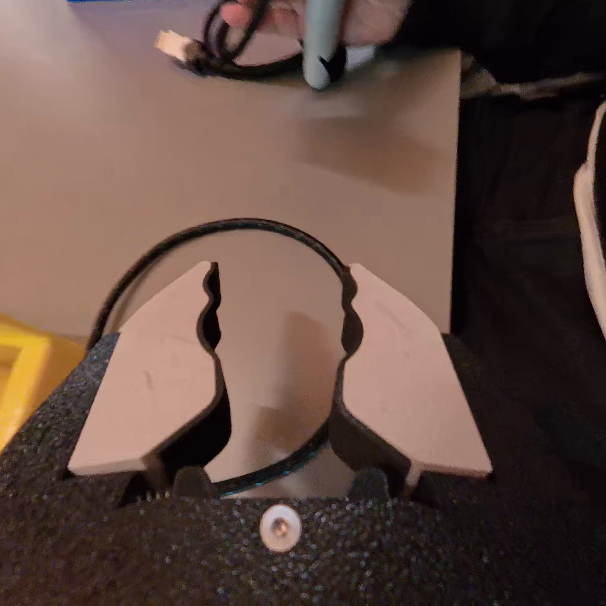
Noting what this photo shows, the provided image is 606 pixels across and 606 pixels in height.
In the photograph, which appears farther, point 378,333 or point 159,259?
point 159,259

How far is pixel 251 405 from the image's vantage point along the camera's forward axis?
0.614ft

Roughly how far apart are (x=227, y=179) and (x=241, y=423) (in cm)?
17.1

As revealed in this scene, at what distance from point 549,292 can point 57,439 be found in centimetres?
28.5

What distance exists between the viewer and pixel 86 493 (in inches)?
2.17

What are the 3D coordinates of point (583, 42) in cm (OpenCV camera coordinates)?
(20.6, -19.3, 26.0)

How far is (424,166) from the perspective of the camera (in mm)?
233

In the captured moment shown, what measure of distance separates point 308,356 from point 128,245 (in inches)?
6.01

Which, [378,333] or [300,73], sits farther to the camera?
[300,73]

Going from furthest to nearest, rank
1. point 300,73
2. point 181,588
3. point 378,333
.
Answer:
1. point 300,73
2. point 378,333
3. point 181,588

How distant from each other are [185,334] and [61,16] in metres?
0.50

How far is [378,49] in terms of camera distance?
0.28 metres

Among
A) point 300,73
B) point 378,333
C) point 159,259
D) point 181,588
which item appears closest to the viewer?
point 181,588

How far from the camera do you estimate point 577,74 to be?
0.30 m

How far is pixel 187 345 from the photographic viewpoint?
0.279 feet

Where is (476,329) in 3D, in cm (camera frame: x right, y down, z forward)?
(12.2, 1.9, 25.1)

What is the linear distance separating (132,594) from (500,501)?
56mm

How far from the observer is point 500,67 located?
0.924 ft

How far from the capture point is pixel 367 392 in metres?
0.08

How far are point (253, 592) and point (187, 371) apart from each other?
0.04 meters

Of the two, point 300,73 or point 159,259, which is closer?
point 159,259

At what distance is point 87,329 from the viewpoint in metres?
0.21

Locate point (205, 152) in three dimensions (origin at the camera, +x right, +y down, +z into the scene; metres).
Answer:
(-0.078, -0.119, 0.262)
